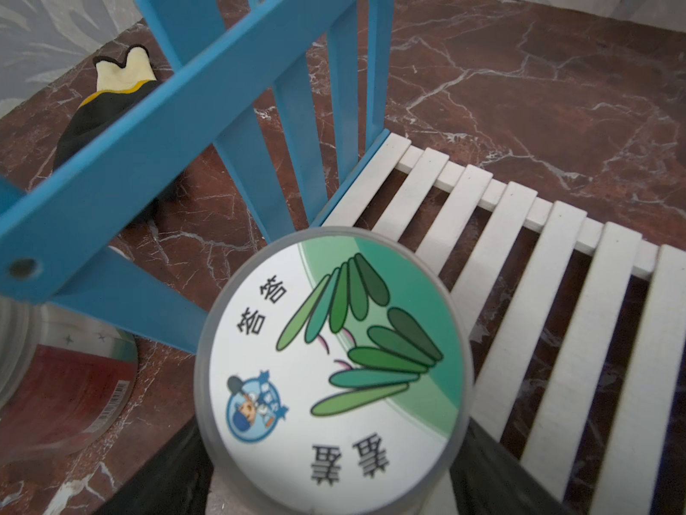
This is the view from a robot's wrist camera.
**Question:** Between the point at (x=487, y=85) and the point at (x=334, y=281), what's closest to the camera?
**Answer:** The point at (x=334, y=281)

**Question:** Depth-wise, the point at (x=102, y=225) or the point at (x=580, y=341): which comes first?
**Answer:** The point at (x=102, y=225)

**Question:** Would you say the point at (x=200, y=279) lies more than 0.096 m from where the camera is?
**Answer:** Yes

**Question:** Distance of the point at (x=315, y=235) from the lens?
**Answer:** ~0.105 m

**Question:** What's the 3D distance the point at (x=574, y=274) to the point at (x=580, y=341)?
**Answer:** ~0.052 m

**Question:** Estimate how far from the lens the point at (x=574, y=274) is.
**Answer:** ~0.199 m

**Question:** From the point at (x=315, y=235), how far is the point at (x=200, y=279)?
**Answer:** ~0.154 m

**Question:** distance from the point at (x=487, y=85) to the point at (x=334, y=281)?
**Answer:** ~0.291 m

